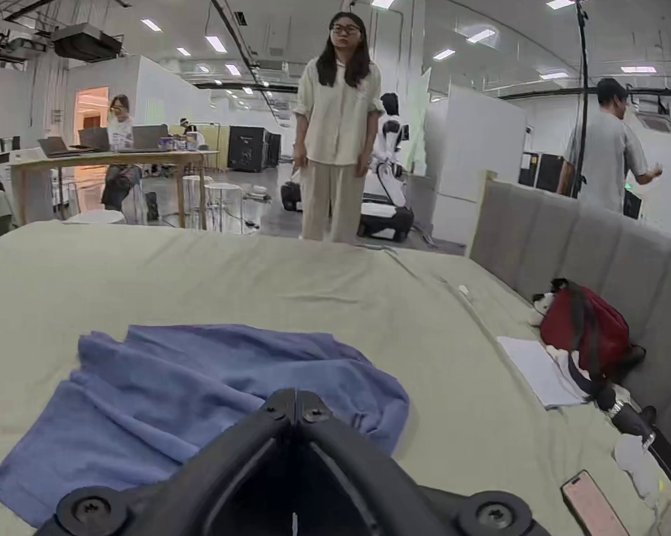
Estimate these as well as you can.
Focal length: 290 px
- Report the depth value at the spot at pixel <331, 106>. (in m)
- 1.30 m.
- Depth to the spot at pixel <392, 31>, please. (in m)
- 4.56 m.
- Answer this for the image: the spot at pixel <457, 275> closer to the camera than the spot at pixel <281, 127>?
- Yes.
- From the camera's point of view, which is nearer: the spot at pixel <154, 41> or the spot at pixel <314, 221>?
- The spot at pixel <314, 221>.
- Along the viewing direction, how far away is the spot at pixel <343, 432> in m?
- 0.08 m.
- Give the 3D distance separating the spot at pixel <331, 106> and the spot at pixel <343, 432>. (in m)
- 1.49 m.
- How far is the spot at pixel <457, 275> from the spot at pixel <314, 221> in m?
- 0.88 m.
